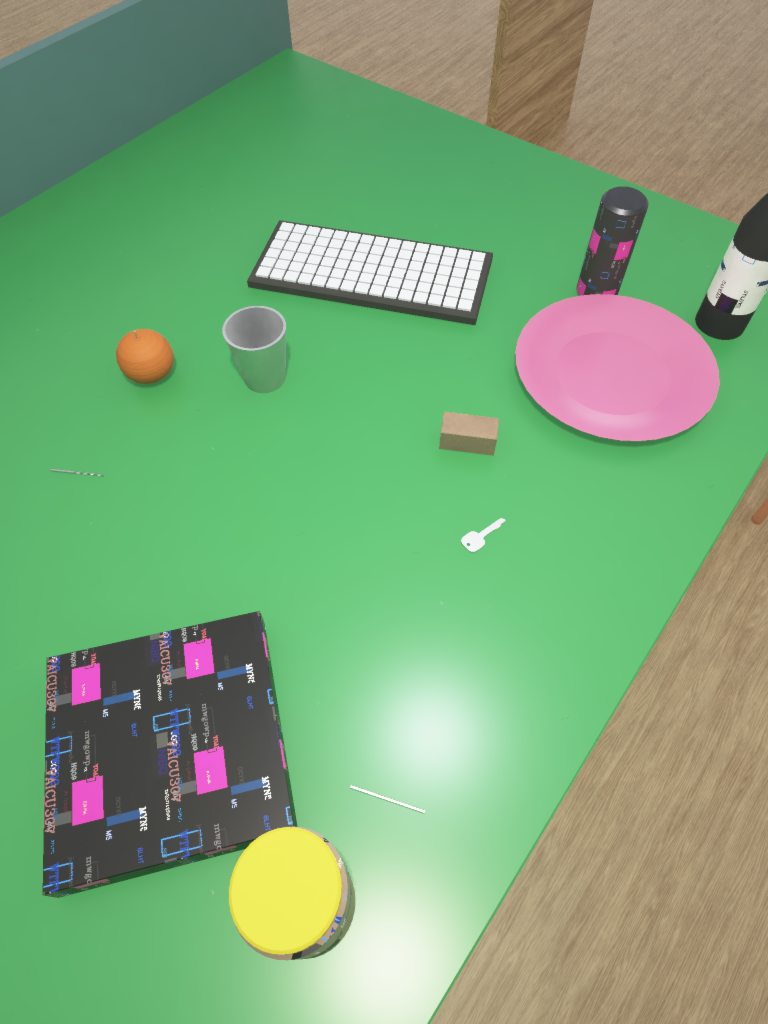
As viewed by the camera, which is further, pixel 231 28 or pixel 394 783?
pixel 231 28

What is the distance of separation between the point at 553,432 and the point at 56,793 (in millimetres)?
594

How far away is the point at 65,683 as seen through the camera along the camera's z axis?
0.602 meters

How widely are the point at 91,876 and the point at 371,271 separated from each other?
0.728m

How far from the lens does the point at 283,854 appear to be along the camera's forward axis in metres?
0.427

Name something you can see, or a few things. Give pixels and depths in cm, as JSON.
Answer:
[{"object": "keyboard", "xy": [373, 271], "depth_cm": 90.6}, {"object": "key", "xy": [478, 538], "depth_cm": 70.7}]

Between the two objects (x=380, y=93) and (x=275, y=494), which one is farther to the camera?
(x=380, y=93)

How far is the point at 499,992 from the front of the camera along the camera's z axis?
124.2 centimetres

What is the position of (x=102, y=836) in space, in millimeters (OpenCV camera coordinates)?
(-216, 249, 537)

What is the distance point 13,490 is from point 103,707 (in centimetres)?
29.2

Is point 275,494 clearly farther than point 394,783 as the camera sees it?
Yes

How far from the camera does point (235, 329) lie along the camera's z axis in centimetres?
78.6

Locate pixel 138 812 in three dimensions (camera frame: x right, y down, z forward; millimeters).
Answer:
(-192, 235, 546)

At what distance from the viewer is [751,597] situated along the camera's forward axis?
1.650 meters

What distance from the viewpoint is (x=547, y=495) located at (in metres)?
0.738

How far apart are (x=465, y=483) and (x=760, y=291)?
0.411 meters

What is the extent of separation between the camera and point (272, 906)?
1.354 ft

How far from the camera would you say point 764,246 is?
2.454 ft
